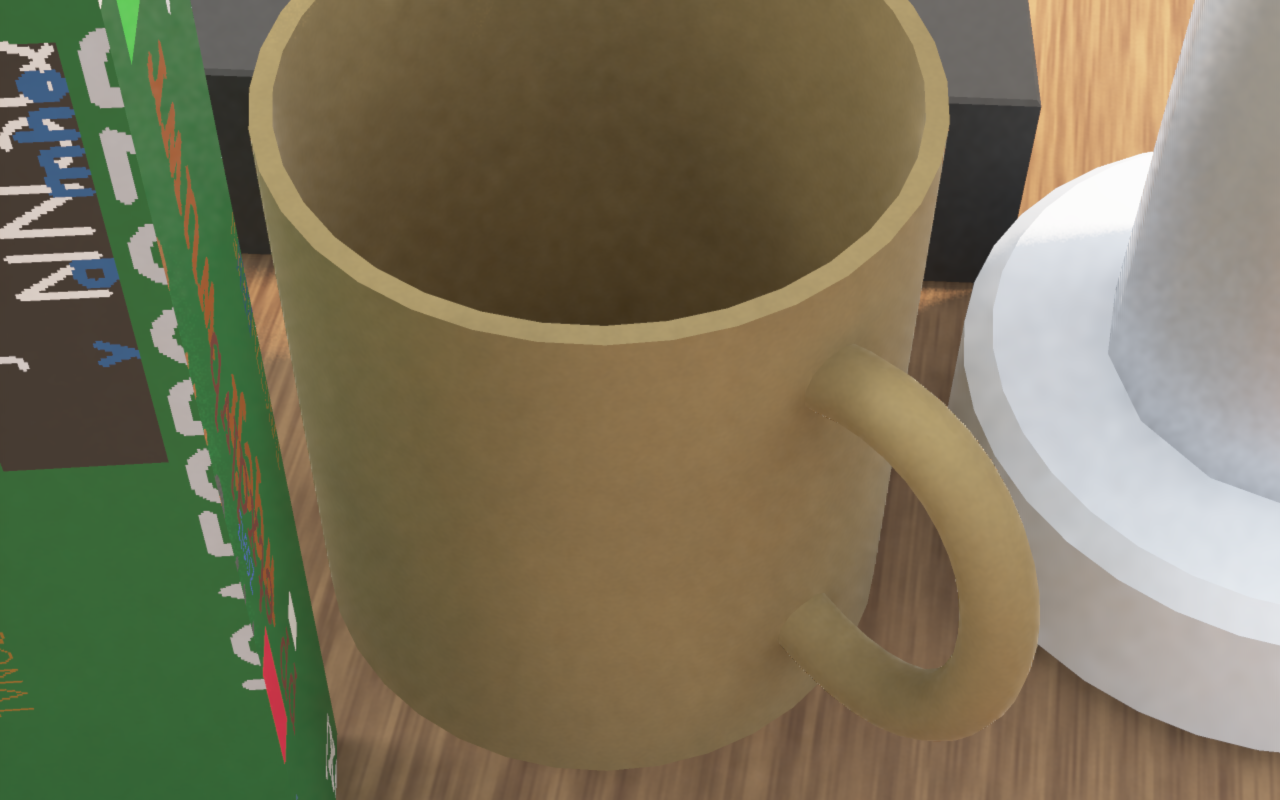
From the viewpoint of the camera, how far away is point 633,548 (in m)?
0.263

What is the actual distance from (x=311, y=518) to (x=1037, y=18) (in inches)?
7.46

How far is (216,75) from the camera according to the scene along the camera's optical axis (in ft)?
1.121

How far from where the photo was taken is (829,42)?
0.290m

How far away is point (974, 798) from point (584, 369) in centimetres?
10.9

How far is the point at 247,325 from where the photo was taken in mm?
232

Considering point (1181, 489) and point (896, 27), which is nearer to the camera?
point (896, 27)

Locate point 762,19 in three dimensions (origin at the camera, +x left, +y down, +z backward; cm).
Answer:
(-1.8, -5.6, -29.8)

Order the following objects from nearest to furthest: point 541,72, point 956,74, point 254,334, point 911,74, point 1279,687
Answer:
point 254,334
point 911,74
point 1279,687
point 541,72
point 956,74

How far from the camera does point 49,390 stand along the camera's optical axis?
0.189m

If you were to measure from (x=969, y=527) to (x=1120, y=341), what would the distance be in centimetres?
8.0

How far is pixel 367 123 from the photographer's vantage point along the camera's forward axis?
0.298 metres

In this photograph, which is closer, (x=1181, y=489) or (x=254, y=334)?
(x=254, y=334)

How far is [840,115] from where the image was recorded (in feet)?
0.974

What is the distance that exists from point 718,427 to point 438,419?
35mm

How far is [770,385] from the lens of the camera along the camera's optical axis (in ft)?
0.808

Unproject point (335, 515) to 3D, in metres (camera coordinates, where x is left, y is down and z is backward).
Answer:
(0.044, 0.017, -0.292)

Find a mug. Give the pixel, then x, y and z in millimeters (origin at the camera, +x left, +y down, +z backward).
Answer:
(638, 457), at (0, 7, -249)
